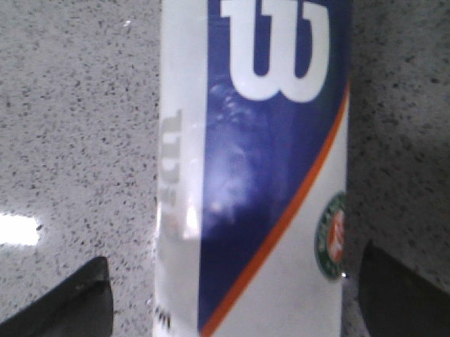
Which way is the can at pixel 254,185 from the fingertips, left or right, and how far? Report lengths in cm.
0.5 cm to the right.

How deep is the can at pixel 254,185 relative to the fingertips, in the gripper's pointing direction?
A) 2.3 cm B) 1.2 cm
B

